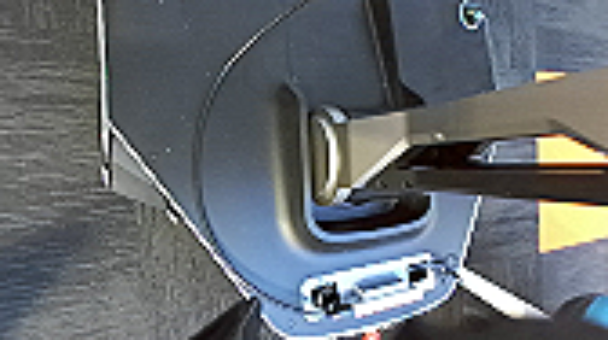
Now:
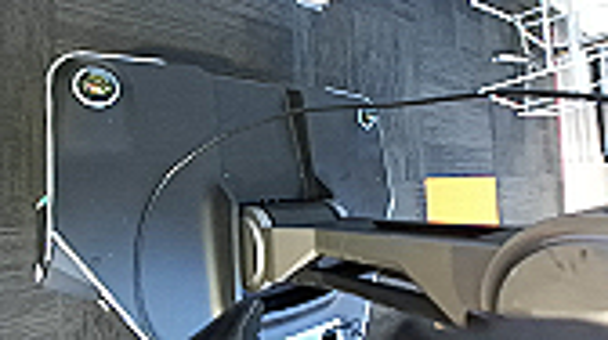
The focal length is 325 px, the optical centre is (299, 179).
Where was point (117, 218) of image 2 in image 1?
[174, 113]
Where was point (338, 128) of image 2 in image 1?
[433, 28]
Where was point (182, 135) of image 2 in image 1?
[243, 23]
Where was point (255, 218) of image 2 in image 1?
[326, 115]
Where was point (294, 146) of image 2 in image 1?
[376, 48]
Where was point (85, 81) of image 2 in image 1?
out of view
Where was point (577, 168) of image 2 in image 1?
out of view
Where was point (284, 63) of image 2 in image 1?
out of view
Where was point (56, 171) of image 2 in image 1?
[108, 56]
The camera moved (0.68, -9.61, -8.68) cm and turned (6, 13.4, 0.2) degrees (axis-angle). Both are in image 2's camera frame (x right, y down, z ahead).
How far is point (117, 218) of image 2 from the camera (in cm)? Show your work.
Same point in image 1: (174, 113)
Lens distortion: small
Without the rotation = (174, 113) rotated by (-6, -13.4, -0.2) degrees = (79, 142)
Shift in y = 142 - 218 = -76 px
Pixels from centre = 142 - 179 = -37 px
Depth = (focal length · move down - pixels from centre · move ahead) / shift = (325 · (-9.61) - (-37) · (-8.68)) / (-76) = (-3123.25 - 321.16) / (-76) = -3444.41 / (-76) = 45.3 cm
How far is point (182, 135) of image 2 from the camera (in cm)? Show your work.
Same point in image 1: (243, 23)
Lens distortion: small
Without the rotation = (243, 23) rotated by (-6, -13.4, -0.2) degrees = (164, 54)
Shift in y = 54 - 135 = -81 px
Pixels from centre = 54 - 179 = -125 px
Depth = (focal length · move down - pixels from centre · move ahead) / shift = (325 · (-9.61) - (-125) · (-8.68)) / (-81) = (-3123.25 - 1085) / (-81) = -4208.25 / (-81) = 52.0 cm
